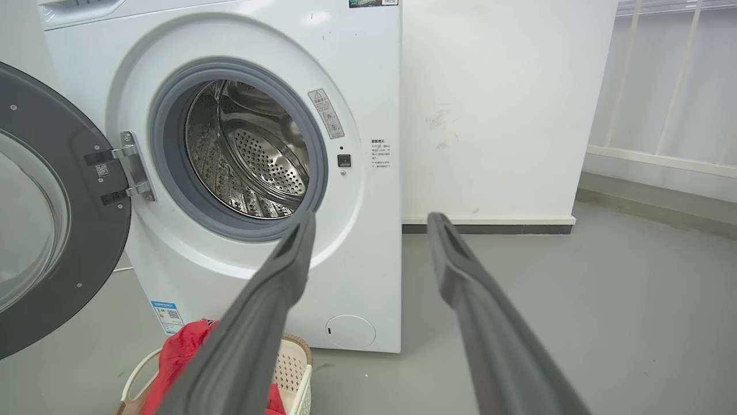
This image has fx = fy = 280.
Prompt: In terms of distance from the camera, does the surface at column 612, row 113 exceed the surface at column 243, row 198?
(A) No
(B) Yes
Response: (B) Yes

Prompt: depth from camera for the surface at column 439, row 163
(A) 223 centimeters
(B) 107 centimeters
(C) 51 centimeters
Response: (B) 107 centimeters

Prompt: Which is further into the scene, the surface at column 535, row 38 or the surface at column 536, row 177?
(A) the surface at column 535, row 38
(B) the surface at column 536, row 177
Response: (B) the surface at column 536, row 177

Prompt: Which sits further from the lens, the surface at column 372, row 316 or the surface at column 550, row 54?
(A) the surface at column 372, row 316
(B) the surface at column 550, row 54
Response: (B) the surface at column 550, row 54

